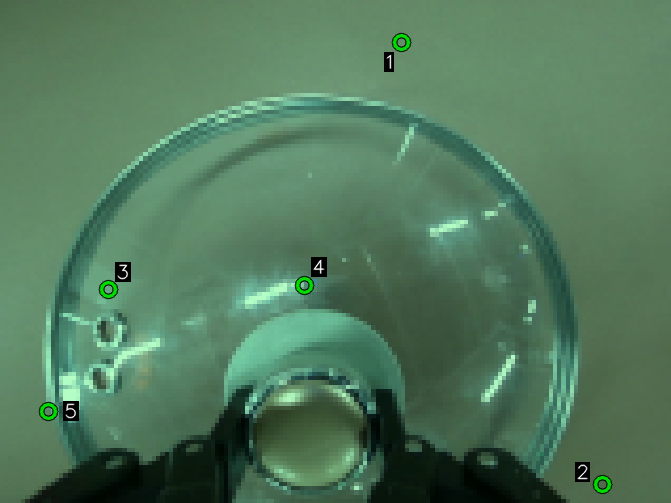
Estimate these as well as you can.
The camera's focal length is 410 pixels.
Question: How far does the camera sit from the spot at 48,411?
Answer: 25.1 centimetres

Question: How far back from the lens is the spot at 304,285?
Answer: 22.2 centimetres

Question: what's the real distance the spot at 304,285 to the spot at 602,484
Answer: 22.5 centimetres

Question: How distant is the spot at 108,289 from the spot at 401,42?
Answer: 20.3 centimetres

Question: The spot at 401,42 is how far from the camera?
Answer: 21.8 centimetres

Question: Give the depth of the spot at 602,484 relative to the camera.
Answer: 25.2 centimetres

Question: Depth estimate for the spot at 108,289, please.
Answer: 21.1 centimetres

